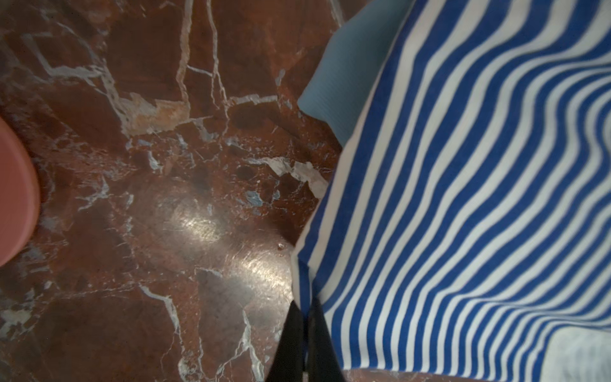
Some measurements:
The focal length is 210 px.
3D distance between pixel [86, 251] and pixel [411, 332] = 20.6 cm.
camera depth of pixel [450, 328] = 14.2 cm.
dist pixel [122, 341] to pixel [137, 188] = 9.4 cm.
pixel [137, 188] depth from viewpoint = 11.9 cm.
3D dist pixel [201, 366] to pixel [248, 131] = 14.9 cm.
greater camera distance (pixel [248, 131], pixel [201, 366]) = Pixel [201, 366].
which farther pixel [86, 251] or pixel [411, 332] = Pixel [411, 332].
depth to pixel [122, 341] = 13.4 cm.
